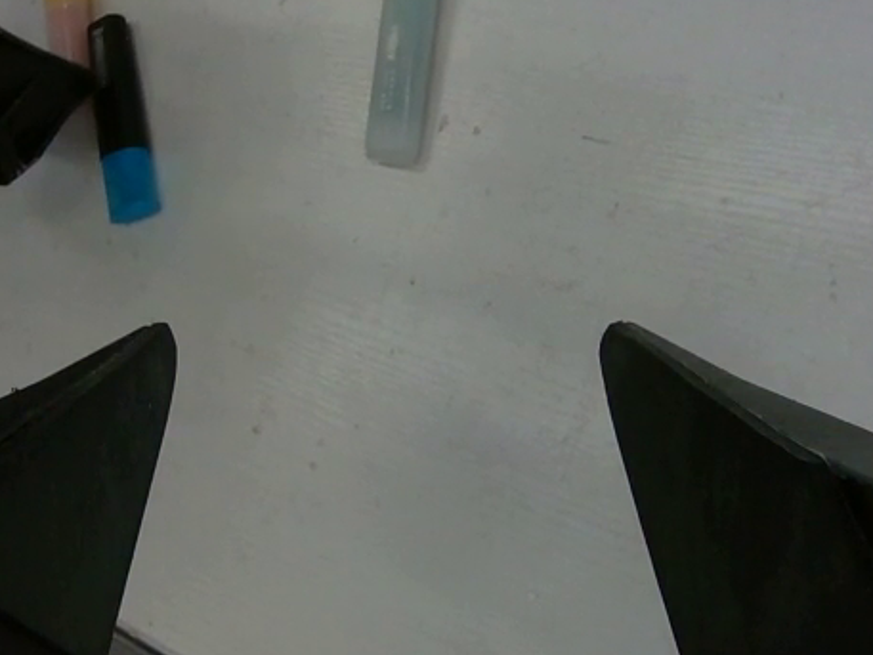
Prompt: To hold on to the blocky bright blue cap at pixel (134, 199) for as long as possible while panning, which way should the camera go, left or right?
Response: left

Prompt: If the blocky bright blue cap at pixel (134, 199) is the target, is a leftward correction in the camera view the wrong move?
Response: no

